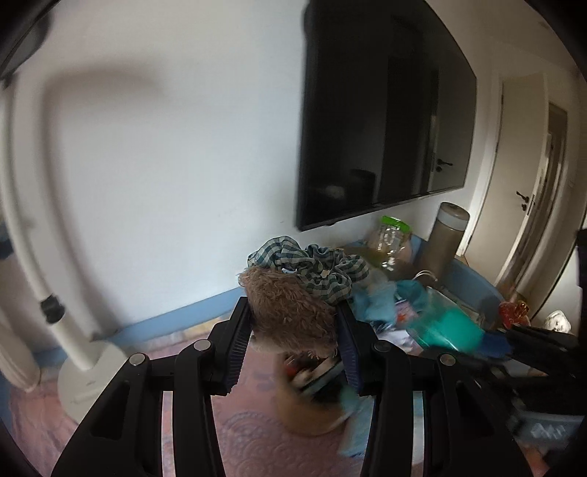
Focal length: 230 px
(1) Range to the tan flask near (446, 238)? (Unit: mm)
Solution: 358 millimeters
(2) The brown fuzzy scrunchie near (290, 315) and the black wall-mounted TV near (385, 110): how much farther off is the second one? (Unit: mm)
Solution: 189 millimeters
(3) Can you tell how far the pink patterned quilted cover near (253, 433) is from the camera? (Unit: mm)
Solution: 196 millimeters
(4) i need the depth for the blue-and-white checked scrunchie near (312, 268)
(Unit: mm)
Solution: 120 millimeters
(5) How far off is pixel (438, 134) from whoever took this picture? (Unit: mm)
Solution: 444 millimeters
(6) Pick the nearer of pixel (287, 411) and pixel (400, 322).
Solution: pixel (287, 411)
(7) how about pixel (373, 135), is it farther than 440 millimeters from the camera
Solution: no
